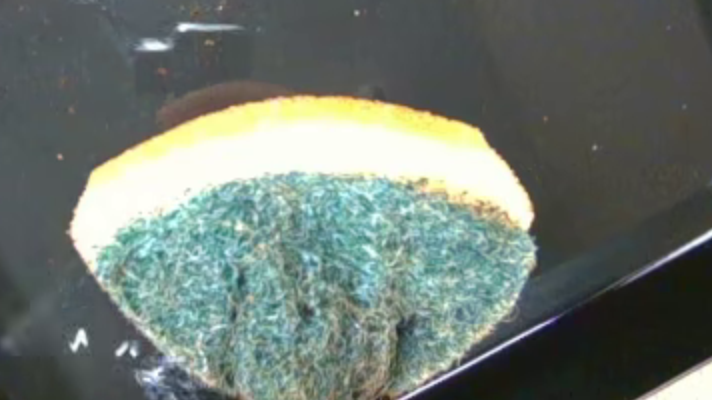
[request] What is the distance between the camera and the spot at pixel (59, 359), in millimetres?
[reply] Roughly 177 millimetres
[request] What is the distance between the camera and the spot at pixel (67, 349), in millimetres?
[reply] Roughly 177 millimetres
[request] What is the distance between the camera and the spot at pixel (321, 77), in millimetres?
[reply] Roughly 178 millimetres
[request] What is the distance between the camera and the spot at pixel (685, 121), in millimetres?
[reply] Roughly 205 millimetres
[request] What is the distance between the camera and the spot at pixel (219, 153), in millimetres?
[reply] Roughly 78 millimetres
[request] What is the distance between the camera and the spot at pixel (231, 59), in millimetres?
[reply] Roughly 171 millimetres
